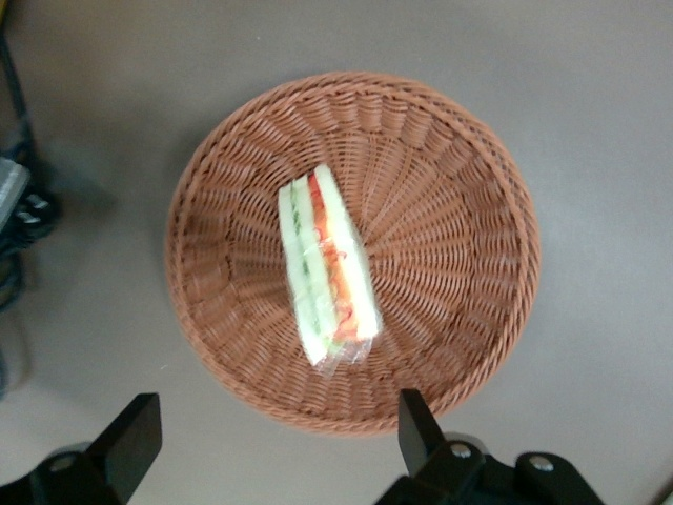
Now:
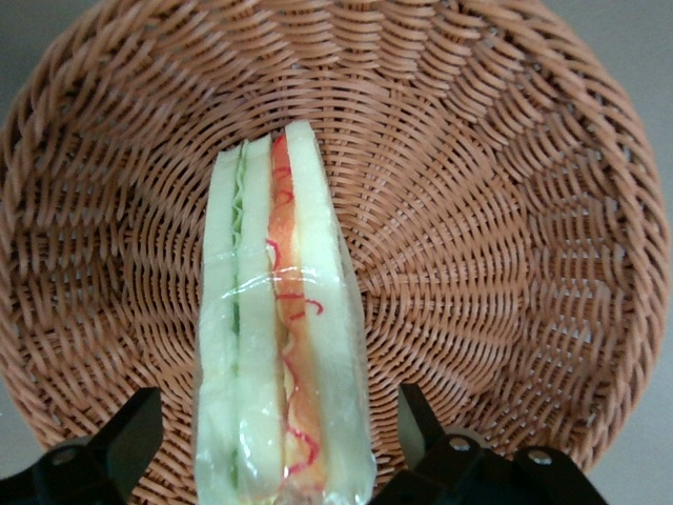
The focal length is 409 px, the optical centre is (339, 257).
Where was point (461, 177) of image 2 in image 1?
[417, 180]
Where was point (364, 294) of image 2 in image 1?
[373, 255]
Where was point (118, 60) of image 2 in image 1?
[227, 151]
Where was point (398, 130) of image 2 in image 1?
[376, 160]
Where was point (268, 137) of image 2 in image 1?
[305, 176]
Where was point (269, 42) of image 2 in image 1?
[299, 126]
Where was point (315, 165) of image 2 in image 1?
[333, 188]
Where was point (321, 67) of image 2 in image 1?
[328, 132]
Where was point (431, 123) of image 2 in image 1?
[395, 152]
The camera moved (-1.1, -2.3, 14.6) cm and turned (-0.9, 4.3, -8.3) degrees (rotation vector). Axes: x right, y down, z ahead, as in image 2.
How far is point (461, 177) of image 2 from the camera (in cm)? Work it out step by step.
Match in image 1: (417, 180)
Lens distortion: small
Corrected for the turn = (417, 180) rotated by (0.9, -4.3, 8.3) degrees = (396, 184)
Parallax in x = 396 - 461 = -65 px
Pixels from centre = 396 - 339 = 57 px
Depth = (focal length * move right - pixels from centre * move ahead) / parallax = (409 * (-1.1) - 57 * 14.6) / (-65) = (-449.9 - 832.2) / (-65) = -1282.1 / (-65) = 19.7 cm
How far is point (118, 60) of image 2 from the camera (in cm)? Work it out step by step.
Match in image 1: (227, 151)
Lens distortion: small
Corrected for the turn = (227, 151) rotated by (0.9, -4.3, 8.3) degrees = (210, 124)
Parallax in x = 210 - 118 = 92 px
Pixels from centre = 210 - 339 = -129 px
Depth = (focal length * move right - pixels from centre * move ahead) / parallax = (409 * (-1.1) - (-129) * 14.6) / 92 = (-449.9 - (-1883.4)) / 92 = 1433.5 / 92 = 15.6 cm
